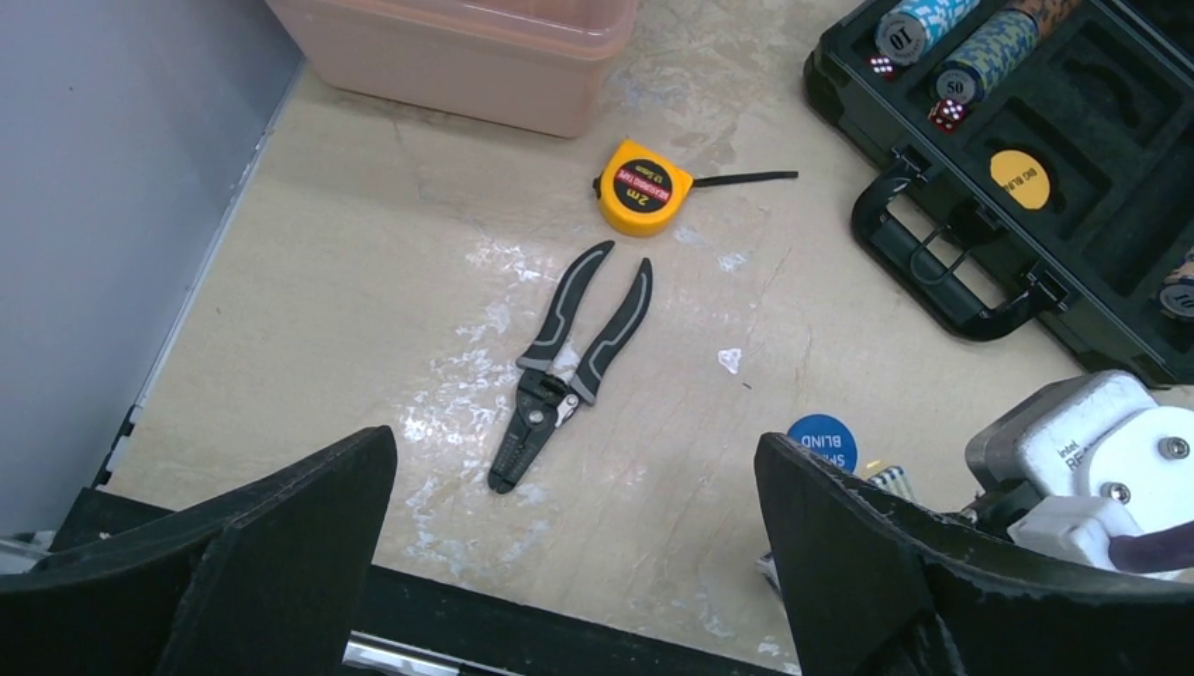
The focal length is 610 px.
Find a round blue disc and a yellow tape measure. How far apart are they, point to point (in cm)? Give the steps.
Round blue disc: at (818, 430), depth ≈ 40.0 cm
Yellow tape measure: at (644, 186), depth ≈ 40.8 cm
Offset in the image plane ≈ 19.9 cm
Depth offset = 40.8 − 40.0 = 0.8 cm
Total distance = √(offset in the image plane² + depth offset²) = √(19.9² + 0.8²) = 19.9 cm
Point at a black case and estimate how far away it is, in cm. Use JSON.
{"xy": [1091, 106], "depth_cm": 42.8}
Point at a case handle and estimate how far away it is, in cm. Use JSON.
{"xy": [980, 323], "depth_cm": 41.2}
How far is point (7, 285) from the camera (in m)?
0.286
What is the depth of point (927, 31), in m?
0.411
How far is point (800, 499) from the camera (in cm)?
11.5
